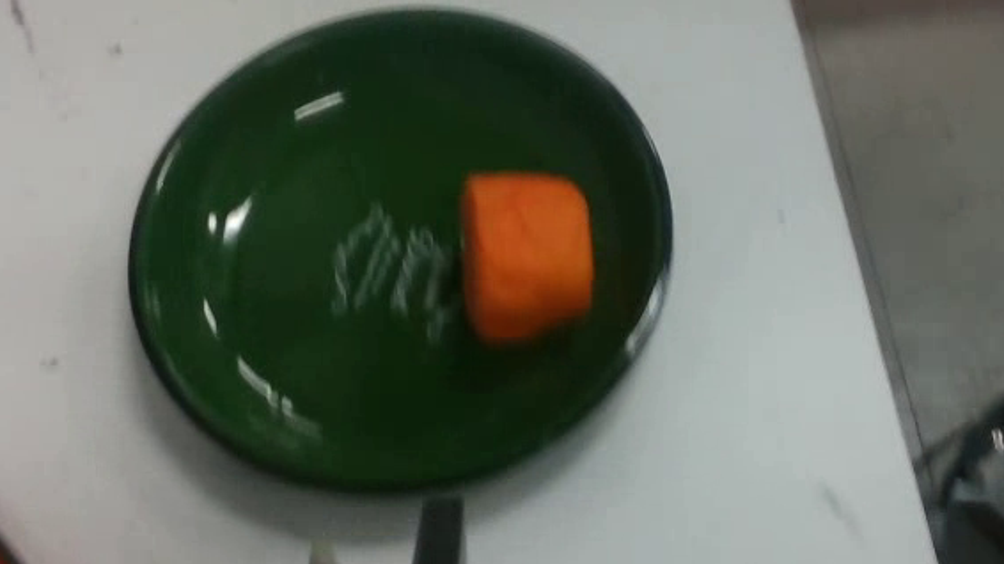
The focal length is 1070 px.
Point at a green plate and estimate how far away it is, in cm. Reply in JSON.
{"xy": [254, 284], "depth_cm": 44.6}
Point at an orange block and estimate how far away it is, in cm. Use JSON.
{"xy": [525, 256], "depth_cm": 39.6}
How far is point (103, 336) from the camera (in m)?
0.448
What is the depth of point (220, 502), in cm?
41.7
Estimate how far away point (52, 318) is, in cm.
45.3
